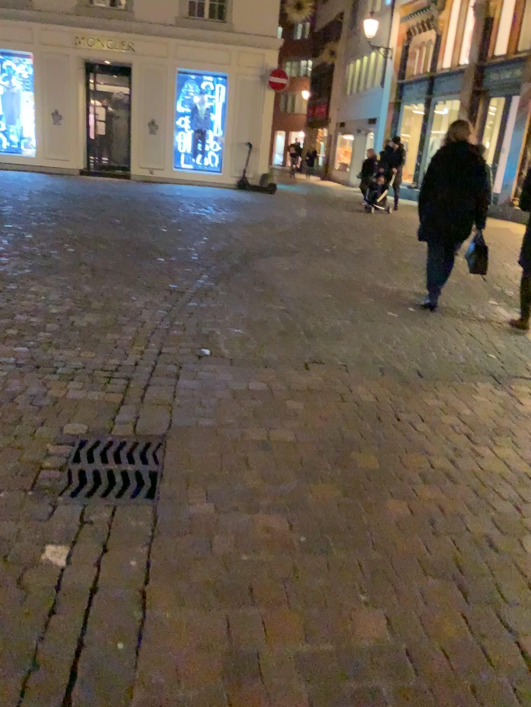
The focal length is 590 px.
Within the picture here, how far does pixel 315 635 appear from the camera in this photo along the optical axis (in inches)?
64.9

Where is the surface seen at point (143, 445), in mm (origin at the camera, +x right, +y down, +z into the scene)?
(-543, 446, 2637)

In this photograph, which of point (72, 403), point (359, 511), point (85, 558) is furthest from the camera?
point (72, 403)

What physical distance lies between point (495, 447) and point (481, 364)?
131 cm

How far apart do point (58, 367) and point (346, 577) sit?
2134 mm

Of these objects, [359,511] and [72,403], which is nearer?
[359,511]

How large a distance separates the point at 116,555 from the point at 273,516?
58 cm

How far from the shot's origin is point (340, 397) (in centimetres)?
324

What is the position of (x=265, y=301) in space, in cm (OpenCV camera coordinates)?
(1, -38, 498)

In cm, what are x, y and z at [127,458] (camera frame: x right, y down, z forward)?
(-59, 48, 252)

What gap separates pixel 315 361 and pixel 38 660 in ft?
8.23

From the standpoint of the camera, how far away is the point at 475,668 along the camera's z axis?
1.57 meters

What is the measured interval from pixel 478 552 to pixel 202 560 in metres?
0.96

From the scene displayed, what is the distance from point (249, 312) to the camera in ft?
15.2

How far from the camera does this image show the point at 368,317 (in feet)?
15.8

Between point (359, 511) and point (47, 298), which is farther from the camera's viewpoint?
point (47, 298)

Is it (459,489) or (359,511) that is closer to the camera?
(359,511)

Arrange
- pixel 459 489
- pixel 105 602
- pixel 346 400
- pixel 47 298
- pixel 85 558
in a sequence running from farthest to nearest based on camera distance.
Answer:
pixel 47 298 > pixel 346 400 > pixel 459 489 > pixel 85 558 > pixel 105 602

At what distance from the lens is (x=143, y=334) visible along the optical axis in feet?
13.0

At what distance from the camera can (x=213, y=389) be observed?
322 centimetres

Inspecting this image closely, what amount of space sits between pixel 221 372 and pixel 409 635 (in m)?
2.01

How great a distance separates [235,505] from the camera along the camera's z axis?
223 cm

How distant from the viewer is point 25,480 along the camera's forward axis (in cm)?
227
